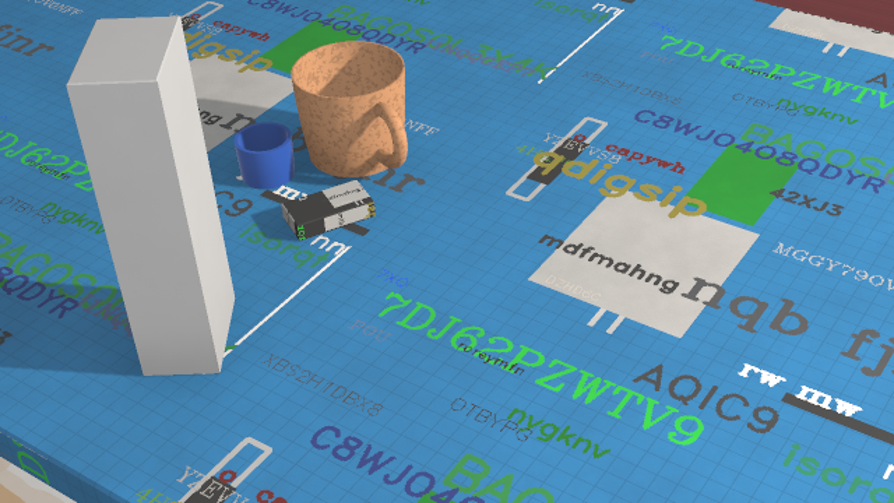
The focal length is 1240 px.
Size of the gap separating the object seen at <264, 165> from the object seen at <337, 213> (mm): 36 mm
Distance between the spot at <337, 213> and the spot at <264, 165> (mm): 72 mm
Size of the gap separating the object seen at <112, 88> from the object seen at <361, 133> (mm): 137 mm
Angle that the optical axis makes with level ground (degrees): 38 degrees
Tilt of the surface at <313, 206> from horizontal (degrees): 0 degrees
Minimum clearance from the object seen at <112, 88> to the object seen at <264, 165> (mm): 118 mm
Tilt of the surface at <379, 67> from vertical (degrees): 3 degrees
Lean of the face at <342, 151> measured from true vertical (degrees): 6 degrees
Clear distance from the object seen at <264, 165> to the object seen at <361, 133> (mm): 9 mm
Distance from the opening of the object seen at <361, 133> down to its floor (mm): 65 mm
